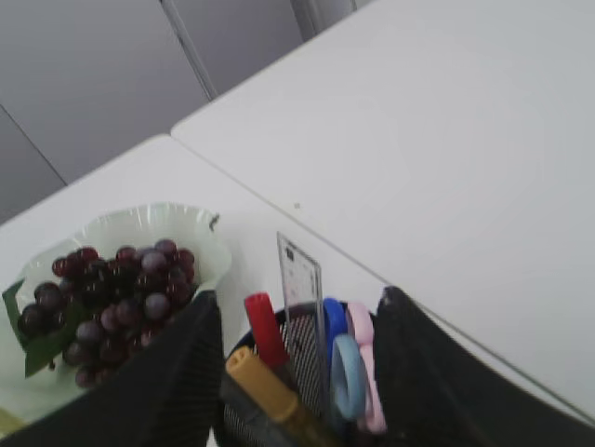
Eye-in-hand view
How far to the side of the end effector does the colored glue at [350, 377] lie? Right by 2 cm.
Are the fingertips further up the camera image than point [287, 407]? Yes.
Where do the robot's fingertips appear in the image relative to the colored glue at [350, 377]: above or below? Above.
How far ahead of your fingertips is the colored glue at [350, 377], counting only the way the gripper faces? 2 cm.
